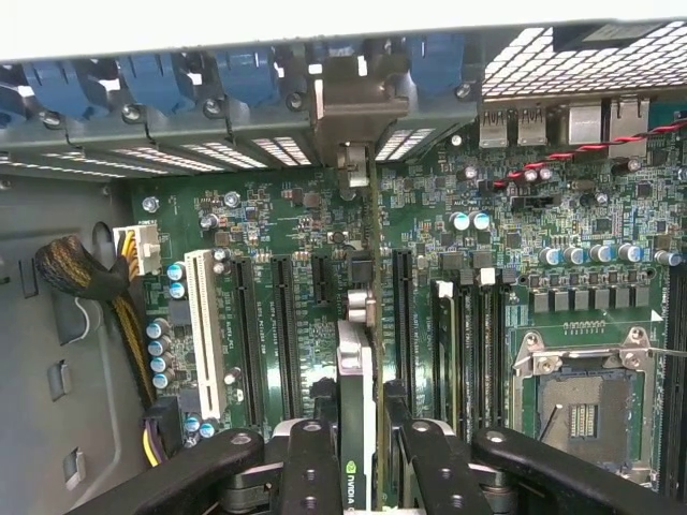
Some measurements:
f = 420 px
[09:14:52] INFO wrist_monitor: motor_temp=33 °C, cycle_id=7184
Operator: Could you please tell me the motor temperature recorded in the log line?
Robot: 33 °C
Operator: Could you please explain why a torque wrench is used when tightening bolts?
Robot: It lets you tighten a bolt to a set torque, so that it is neither too loose nor too tight.
Operator: Are the camera and the motherboard located at (322, 258) less than 0.5 metres apart?
Robot: yes
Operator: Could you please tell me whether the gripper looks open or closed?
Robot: Closed around a card
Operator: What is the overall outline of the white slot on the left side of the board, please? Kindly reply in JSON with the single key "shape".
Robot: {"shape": "long, narrow rectangle"}
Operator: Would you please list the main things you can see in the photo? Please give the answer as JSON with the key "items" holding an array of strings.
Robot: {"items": ["computer case", "green circuit board", "graphics card", "black gripper", "expansion slots", "processor socket", "cables", "capacitors", "blue plastic clips"]}
Operator: Guess how far the point at (661, 137) is from the lens. In m, please. Reply in plain English.
Robot: Roughly 0.208 metres from the viewpoint.
